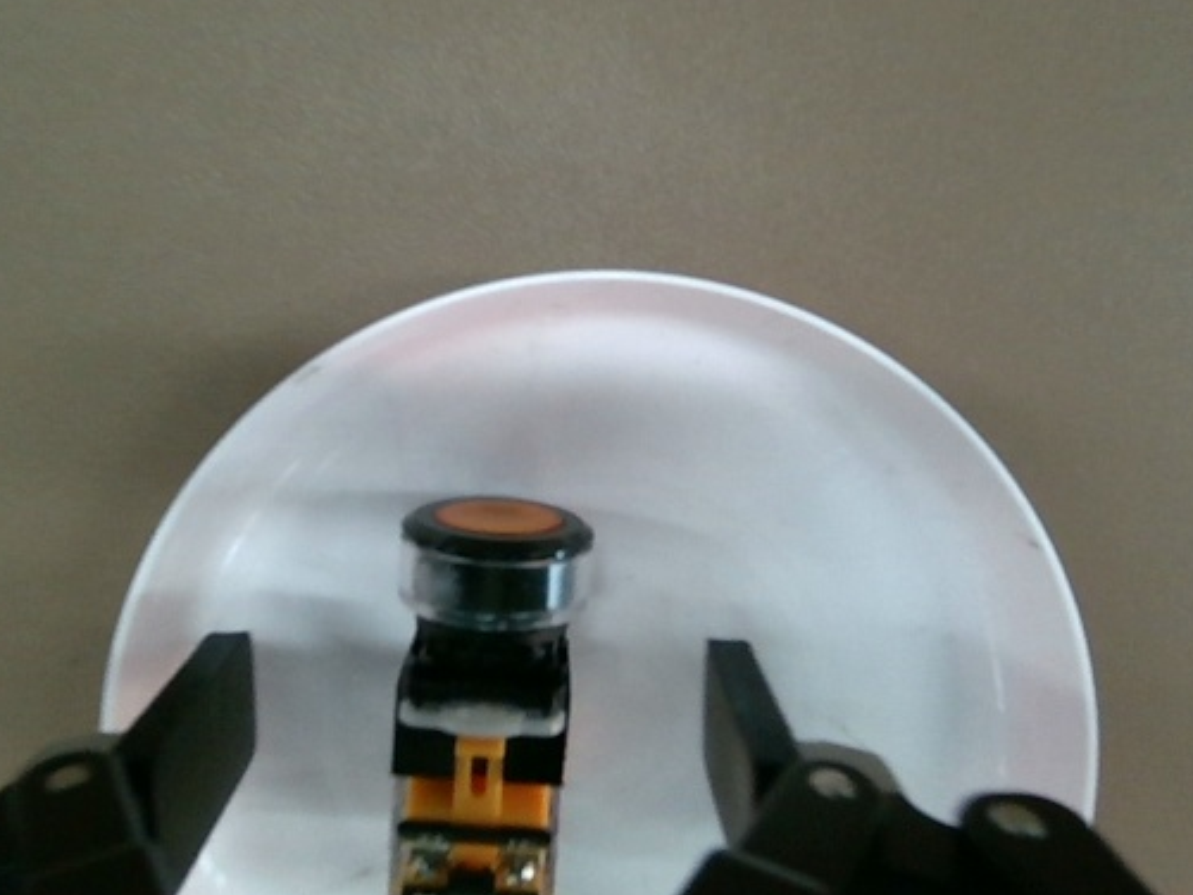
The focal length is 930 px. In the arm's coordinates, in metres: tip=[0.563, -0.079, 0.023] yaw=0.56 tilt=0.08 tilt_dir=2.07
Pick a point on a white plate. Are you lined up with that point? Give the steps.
White plate: pixel (782, 491)
Where the gripper would land: (485, 674)
Gap right in the image ≈ 0.059 m
Gap up in the image ≈ 0.028 m
Image right, in the arm's axes = (cos(yaw), sin(yaw)) = (cos(0.56), sin(0.56)) = (0.847, 0.531)
Image up, in the arm's axes = (-sin(yaw), cos(yaw)) = (-0.531, 0.847)
Move = gap right × image right + gap up × image up = 0.059 × (0.847, 0.531) + 0.028 × (-0.531, 0.847) = (0.035, 0.055) m
New position = tip + move = (0.563, -0.079) + (0.035, 0.055) = (0.598, -0.024) m
Distance to move = √(0.035² + 0.055²) = 0.065 m
Lined up (within 0.02 m)? 0.065 ≥ 0.02, so no
